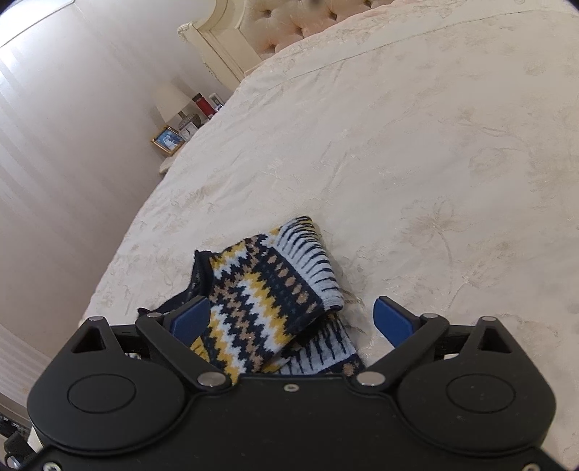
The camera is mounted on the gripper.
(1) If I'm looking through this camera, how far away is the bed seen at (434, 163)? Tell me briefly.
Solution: 258 mm from the camera.
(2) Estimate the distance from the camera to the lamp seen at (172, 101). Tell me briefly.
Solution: Roughly 1164 mm from the viewpoint.
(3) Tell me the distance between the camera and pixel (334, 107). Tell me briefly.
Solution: Depth: 458 mm.
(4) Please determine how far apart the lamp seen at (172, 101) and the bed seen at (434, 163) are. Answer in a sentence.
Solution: That's roughly 1367 mm.
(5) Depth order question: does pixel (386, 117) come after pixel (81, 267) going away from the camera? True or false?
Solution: false
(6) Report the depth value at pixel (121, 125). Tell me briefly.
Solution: 1140 mm.
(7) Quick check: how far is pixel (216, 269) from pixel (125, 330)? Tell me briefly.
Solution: Close to 249 mm.
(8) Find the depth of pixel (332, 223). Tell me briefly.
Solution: Maybe 289 mm.
